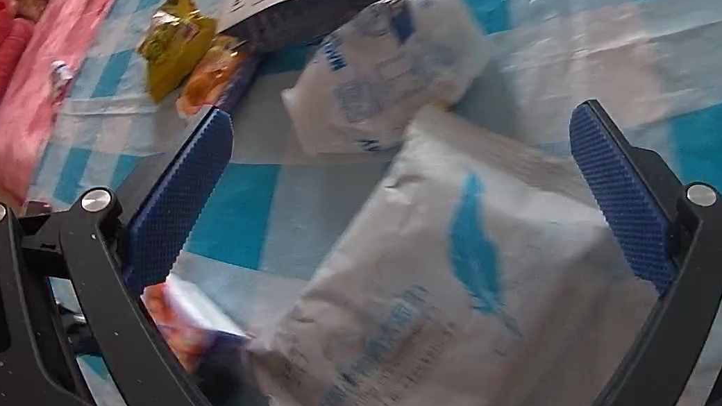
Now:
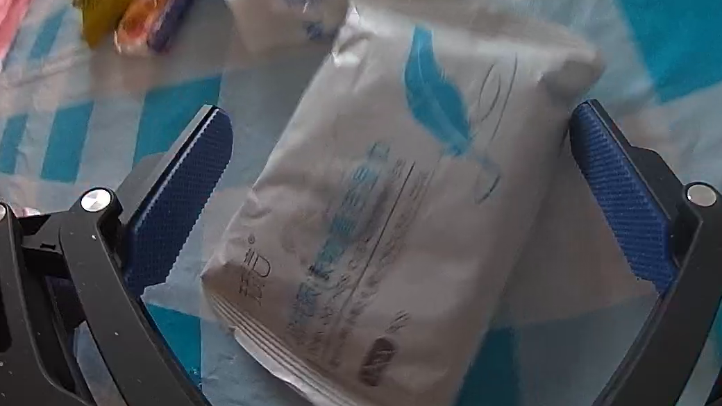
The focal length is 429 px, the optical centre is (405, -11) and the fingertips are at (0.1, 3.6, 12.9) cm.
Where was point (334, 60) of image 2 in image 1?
[387, 194]
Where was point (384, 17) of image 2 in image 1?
[438, 157]
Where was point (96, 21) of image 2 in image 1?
[160, 80]
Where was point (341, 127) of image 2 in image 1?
[385, 265]
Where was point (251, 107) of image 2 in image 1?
[306, 205]
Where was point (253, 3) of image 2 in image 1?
[311, 111]
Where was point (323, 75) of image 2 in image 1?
[375, 205]
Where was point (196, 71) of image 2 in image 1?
[255, 155]
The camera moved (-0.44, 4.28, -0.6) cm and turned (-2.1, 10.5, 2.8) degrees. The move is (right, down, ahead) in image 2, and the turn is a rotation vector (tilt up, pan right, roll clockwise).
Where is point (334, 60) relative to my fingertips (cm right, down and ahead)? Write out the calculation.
In image 1: (387, 194)
Lens distortion: too large to triangulate
Depth ~ 13.7 cm
Right of the camera = (x - centre x) * depth / focal length = (334 - 405) * 13.7 / 429 = -2.3 cm
Down from the camera = (y - centre y) * depth / focal length = (60 - (-11)) * 13.7 / 429 = 2.3 cm
Offset = (right, down, depth) - fingertips = (-2.3, 2.3, 13.7) - (0.1, 3.6, 12.9) = (-2.4, -1.3, 0.8) cm
If I closed now, would that point be between the fingertips? maybe
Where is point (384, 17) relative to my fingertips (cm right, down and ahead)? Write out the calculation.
In image 1: (438, 157)
Lens distortion: too large to triangulate
Depth ~ 14.0 cm
Right of the camera = (x - centre x) * depth / focal length = (384 - 405) * 14.0 / 429 = -0.7 cm
Down from the camera = (y - centre y) * depth / focal length = (17 - (-11)) * 14.0 / 429 = 0.9 cm
Offset = (right, down, depth) - fingertips = (-0.7, 0.9, 14.0) - (0.1, 3.6, 12.9) = (-0.8, -2.7, 1.1) cm
If I closed now, would that point be between the fingertips? no
